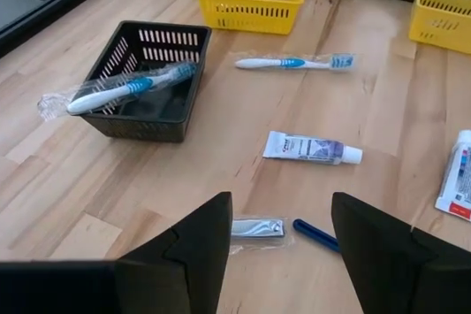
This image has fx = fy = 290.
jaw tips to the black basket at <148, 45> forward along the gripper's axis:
29cm.
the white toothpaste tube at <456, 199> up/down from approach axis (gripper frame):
8cm down.
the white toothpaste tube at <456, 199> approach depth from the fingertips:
15cm.
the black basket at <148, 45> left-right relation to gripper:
Left.
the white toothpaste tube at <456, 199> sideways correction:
18cm right.
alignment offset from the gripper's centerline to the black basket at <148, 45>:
15cm left / 7cm up.
